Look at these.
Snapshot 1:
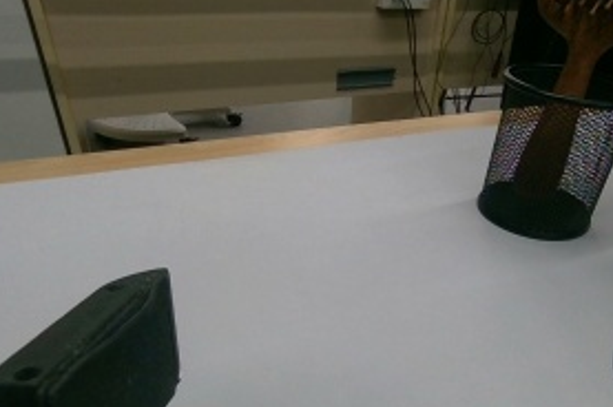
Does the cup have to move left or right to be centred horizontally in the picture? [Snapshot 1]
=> left
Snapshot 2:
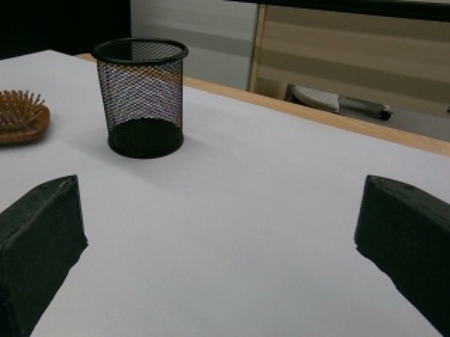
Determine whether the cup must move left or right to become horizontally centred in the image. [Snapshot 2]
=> right
